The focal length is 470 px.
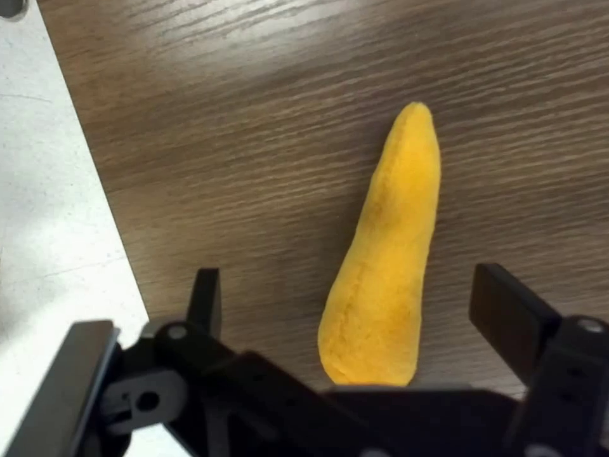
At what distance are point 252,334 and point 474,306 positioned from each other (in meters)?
0.110

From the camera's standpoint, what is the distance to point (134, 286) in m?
0.990

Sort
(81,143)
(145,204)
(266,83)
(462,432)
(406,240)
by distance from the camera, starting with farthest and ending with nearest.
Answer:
(81,143)
(145,204)
(266,83)
(406,240)
(462,432)

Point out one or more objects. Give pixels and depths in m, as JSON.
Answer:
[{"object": "soft orange-yellow carrot plushie", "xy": [388, 241], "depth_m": 0.173}]

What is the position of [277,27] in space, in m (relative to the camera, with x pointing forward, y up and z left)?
(0.188, 0.081, 0.011)

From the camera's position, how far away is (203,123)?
0.663ft

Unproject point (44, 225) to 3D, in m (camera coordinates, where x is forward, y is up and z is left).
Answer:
(0.976, 0.008, 0.569)

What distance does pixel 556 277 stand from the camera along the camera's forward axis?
0.208m

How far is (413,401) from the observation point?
9.4cm

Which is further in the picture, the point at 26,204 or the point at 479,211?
the point at 26,204

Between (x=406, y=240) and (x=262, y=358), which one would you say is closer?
(x=262, y=358)

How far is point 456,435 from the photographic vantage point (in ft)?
0.282

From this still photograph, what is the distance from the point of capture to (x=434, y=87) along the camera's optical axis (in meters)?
0.189

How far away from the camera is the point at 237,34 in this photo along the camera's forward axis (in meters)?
0.189

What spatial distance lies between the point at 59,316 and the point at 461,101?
108.9 centimetres

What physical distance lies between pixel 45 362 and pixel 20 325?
0.108 meters

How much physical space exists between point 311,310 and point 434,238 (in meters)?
0.066

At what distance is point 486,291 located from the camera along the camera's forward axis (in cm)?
15.6
